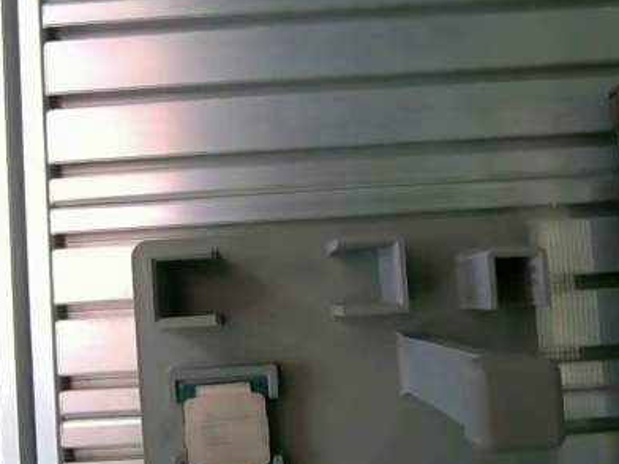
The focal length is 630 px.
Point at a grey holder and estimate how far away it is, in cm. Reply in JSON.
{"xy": [506, 401], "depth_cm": 20.0}
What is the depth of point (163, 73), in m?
0.356
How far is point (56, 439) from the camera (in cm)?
34.9
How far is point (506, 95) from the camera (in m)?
0.350
